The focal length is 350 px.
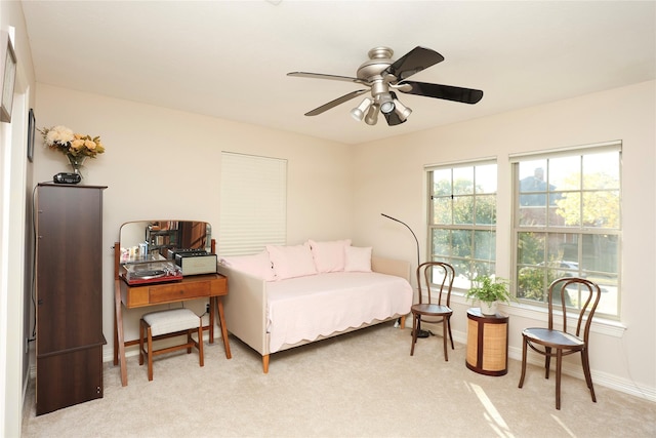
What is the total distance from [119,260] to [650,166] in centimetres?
445

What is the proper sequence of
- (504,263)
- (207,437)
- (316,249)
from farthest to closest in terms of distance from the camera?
1. (316,249)
2. (504,263)
3. (207,437)

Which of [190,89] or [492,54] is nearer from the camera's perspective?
[492,54]

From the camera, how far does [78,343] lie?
8.32 ft

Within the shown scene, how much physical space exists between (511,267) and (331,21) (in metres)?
2.93

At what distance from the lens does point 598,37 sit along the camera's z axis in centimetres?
207

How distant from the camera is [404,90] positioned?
212 cm

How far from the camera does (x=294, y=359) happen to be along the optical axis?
3.32 meters

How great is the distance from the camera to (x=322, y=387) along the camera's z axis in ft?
9.21

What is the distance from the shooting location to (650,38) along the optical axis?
2.08 meters

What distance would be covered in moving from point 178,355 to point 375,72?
10.1 ft

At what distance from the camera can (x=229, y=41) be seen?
2188 mm

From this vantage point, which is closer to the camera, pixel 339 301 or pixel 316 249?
pixel 339 301

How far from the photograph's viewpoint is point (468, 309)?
3.71 meters

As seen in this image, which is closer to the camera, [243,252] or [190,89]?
[190,89]

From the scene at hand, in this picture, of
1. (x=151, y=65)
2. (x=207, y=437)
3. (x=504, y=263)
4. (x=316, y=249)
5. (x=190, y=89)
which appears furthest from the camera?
(x=316, y=249)

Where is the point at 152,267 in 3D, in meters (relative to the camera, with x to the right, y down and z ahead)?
(-1.62, 0.44, 3.23)

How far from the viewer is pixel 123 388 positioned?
274cm

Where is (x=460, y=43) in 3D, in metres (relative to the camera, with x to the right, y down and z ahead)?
(0.82, -1.09, 2.17)

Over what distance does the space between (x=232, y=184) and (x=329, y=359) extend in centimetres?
218

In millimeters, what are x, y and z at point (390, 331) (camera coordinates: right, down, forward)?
(736, 1339, 4156)

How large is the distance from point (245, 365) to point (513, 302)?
2.68m

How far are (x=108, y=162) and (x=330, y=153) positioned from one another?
2754mm
